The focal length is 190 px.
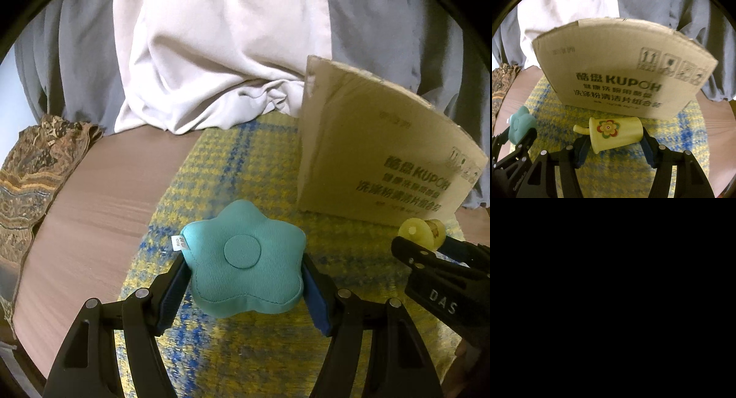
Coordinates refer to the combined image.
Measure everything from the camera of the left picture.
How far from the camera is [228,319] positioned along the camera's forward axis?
133 mm

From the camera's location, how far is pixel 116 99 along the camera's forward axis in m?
0.379

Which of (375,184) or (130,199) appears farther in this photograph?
(130,199)

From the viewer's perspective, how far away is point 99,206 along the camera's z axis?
0.220 m

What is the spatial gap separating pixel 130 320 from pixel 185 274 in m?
0.046

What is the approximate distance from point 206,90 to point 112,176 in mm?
226

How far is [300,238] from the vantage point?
0.107 meters

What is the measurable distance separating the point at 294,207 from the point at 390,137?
0.421 feet

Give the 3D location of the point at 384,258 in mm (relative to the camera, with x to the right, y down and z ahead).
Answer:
(155, 56, 160)

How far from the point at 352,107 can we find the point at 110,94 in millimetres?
598

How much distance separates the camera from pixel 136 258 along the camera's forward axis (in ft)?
0.547

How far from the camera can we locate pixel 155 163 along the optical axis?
0.907 ft

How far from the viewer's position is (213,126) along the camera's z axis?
1.111 ft

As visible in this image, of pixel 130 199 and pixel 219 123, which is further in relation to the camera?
pixel 219 123

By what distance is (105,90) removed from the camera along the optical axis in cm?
36.0

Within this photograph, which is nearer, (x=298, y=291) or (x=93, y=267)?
(x=298, y=291)

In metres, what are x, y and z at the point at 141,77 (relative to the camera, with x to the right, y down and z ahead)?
(-0.174, -0.224, 0.231)
